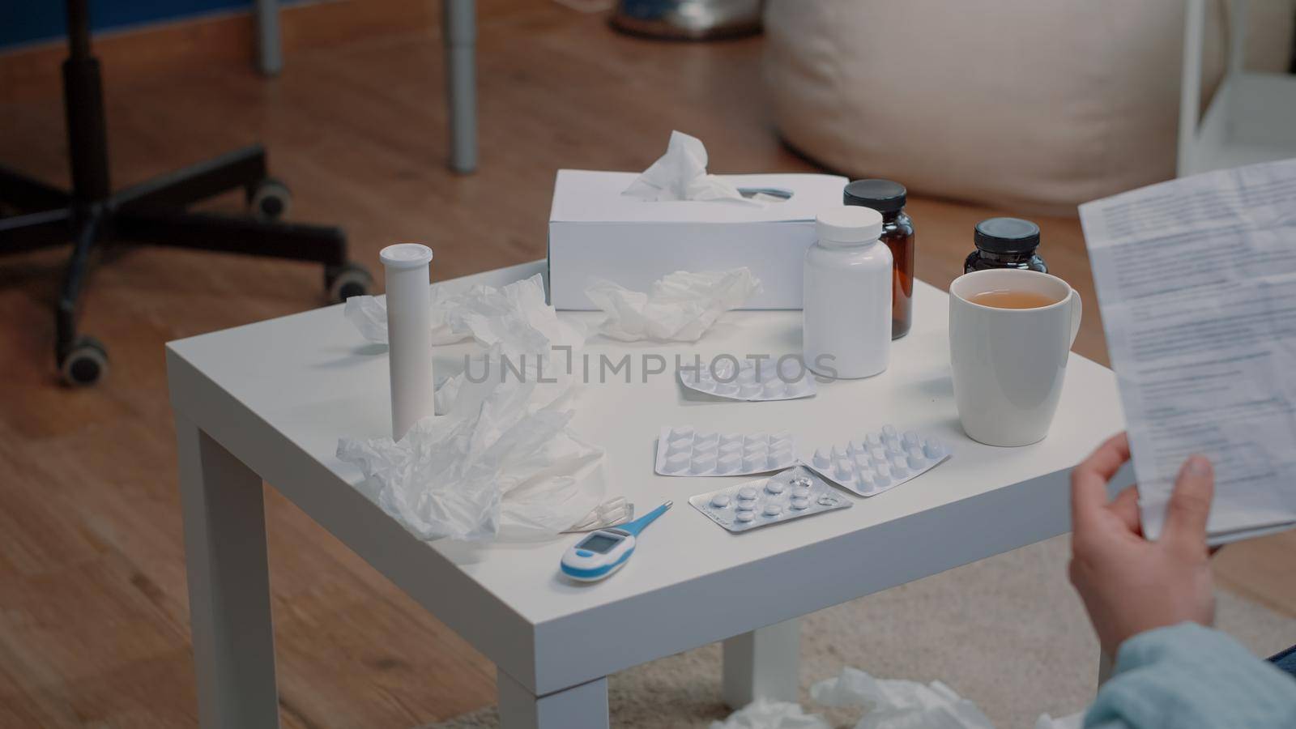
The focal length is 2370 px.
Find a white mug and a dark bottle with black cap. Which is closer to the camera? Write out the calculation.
White mug: pixel (1010, 355), depth ≈ 144.1 cm
Dark bottle with black cap: pixel (893, 240), depth ≈ 159.3 cm
Compare the depths: 144.1 < 159.3
Answer: white mug
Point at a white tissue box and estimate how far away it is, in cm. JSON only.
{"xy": [682, 235], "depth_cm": 164.9}
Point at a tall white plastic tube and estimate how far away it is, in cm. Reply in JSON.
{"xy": [410, 334], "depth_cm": 143.8}
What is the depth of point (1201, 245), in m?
1.221
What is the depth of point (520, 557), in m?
1.339
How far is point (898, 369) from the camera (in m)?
1.574
